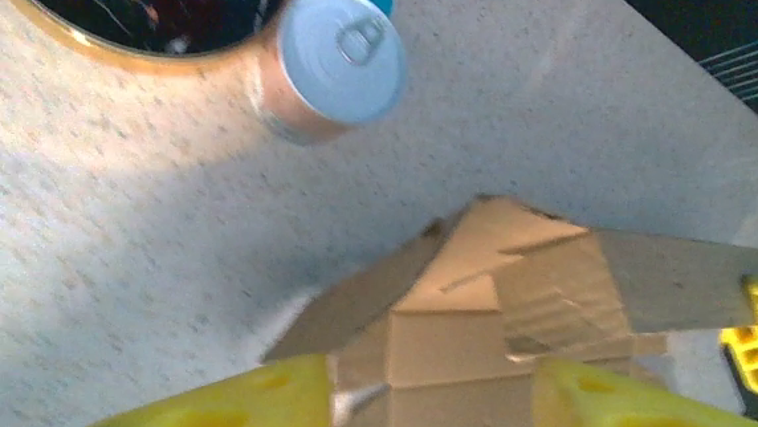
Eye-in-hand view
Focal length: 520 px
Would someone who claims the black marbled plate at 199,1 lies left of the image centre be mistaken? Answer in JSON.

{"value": "no"}

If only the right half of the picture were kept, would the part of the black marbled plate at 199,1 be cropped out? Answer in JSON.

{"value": "yes"}

